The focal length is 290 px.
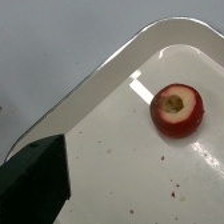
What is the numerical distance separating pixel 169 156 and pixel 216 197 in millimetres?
33

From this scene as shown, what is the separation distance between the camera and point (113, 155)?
168mm

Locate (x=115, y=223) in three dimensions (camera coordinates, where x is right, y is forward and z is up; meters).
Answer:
(0.002, 0.152, -0.059)

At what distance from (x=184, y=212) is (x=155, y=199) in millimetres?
17

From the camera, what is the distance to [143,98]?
6.95 inches

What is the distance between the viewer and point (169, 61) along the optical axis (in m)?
0.180

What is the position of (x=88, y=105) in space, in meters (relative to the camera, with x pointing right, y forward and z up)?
(-0.013, 0.184, 0.004)

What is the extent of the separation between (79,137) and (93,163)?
0.020 m

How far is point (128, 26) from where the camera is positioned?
20.6cm

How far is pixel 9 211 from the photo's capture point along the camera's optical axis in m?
0.065

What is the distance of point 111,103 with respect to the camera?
0.183 meters

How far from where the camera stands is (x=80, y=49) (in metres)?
0.211

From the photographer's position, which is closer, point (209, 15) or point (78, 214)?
point (78, 214)

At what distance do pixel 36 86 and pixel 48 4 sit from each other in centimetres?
7.1

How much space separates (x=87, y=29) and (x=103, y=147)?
0.092 meters

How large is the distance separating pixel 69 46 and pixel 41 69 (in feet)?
0.085

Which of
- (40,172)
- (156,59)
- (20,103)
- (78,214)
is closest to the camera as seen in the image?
(40,172)

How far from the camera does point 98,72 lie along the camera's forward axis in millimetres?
176

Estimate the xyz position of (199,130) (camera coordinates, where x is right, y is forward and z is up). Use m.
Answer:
(0.049, 0.156, -0.010)

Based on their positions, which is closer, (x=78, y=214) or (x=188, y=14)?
(x=78, y=214)

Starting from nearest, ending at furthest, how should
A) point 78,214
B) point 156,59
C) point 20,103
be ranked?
point 78,214, point 156,59, point 20,103

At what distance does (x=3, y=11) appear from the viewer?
0.252 meters
